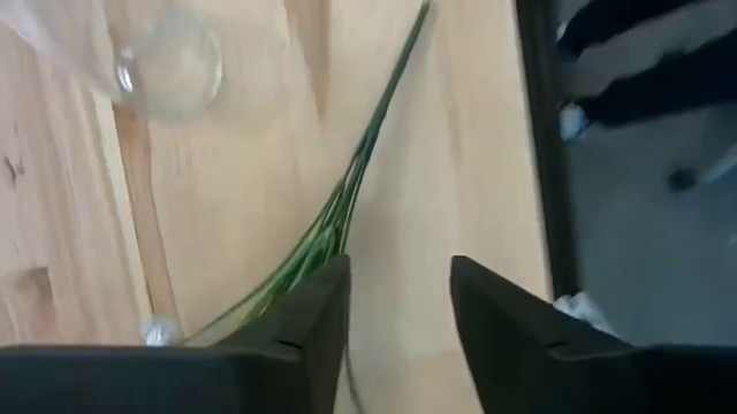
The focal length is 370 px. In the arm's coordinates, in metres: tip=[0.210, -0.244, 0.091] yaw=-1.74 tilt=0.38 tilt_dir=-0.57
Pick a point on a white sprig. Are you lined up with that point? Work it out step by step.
White sprig: at (334, 219)
Where the gripper would land: (361, 244)
Gap right in the image ≈ -0.016 m
Gap up in the image ≈ 0.014 m
Image right, in the arm's axes = (cos(yaw), sin(yaw)) = (cos(-1.74), sin(-1.74)) = (-0.168, -0.986)
Image up, in the arm's axes = (-sin(yaw), cos(yaw)) = (0.986, -0.168)
Move = gap right · image right + gap up · image up = -0.016 · (-0.168, -0.986) + 0.014 · (0.986, -0.168) = (0.016, 0.013) m
Target = tip + move = (0.210, -0.244) + (0.016, 0.013) = (0.226, -0.231) m
Distance to move = √(0.016² + 0.013²) = 0.021 m
Lined up (within 0.02 m)? 0.021 ≥ 0.02, so no
